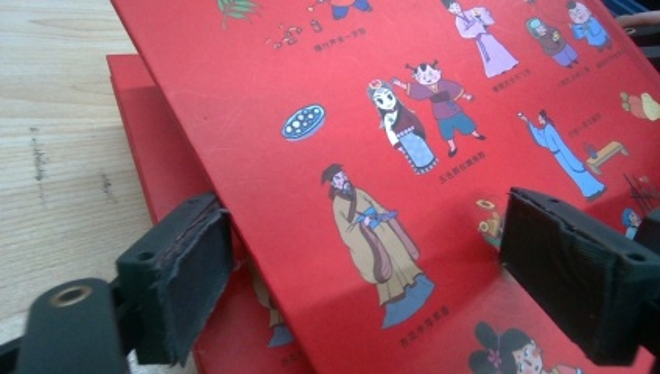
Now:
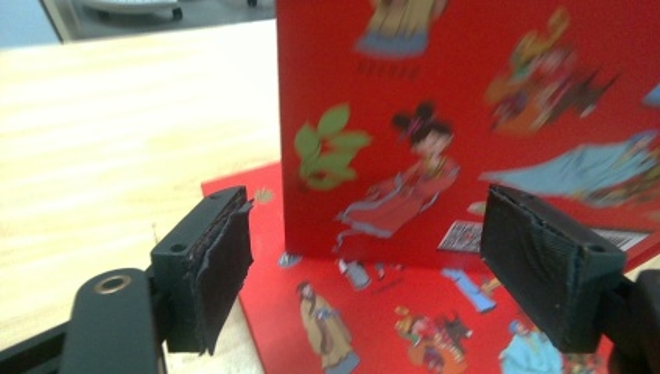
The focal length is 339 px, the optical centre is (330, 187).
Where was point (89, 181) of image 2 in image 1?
out of view
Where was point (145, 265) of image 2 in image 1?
[14, 180]
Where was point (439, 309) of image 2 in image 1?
hidden
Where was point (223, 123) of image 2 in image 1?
hidden
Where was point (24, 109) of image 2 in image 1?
out of view
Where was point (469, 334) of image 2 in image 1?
hidden
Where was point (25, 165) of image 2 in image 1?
out of view
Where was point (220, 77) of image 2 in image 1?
out of view
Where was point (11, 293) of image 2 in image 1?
out of view
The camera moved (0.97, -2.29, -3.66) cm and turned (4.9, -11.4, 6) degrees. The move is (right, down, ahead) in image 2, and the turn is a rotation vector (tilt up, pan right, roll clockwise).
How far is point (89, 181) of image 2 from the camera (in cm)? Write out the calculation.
Match in image 1: out of view, so can't triangulate
Estimated depth ≈ 22.2 cm
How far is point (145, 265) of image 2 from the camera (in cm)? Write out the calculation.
Match in image 1: (14, 180)
Lens distortion: small
Corrected for the turn = (14, 180) rotated by (-4.9, 11.4, -6) degrees = (122, 233)
Parallax in y = 233 - 265 = -32 px
Pixels from centre = 233 - 187 = 46 px
Depth = (focal length · move down - pixels from centre · move ahead) / parallax = (339 · (-2.29) - 46 · (-3.66)) / (-32) = (-776.31 - (-168.36)) / (-32) = -607.95 / (-32) = 19.0 cm
